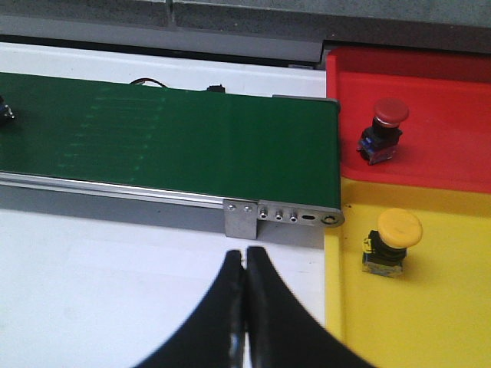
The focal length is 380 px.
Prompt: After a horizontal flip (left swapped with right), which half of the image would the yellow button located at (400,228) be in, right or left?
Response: Left.

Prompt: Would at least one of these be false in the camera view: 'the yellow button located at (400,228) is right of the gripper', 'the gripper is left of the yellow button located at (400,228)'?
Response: No.

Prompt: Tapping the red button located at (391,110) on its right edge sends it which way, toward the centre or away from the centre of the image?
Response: Toward the centre.

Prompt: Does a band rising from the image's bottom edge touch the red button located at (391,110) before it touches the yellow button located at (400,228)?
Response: No.

